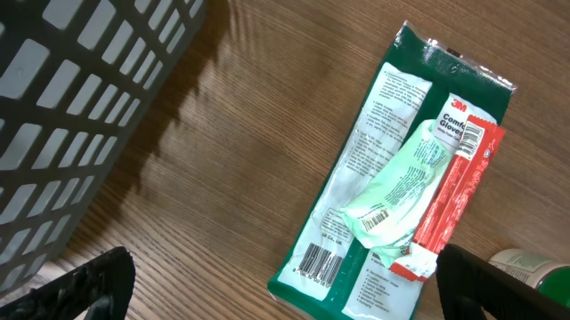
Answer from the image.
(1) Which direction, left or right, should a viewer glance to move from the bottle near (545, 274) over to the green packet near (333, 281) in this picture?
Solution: Left.
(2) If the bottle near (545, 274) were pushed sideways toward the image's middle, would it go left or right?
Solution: Left.
